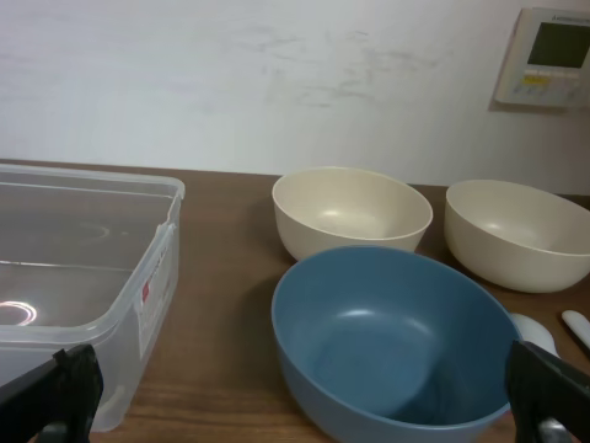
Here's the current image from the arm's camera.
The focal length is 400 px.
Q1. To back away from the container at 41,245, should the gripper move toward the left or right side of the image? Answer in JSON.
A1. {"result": "right"}

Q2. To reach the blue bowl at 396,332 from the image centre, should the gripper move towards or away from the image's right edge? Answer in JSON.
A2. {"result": "towards"}

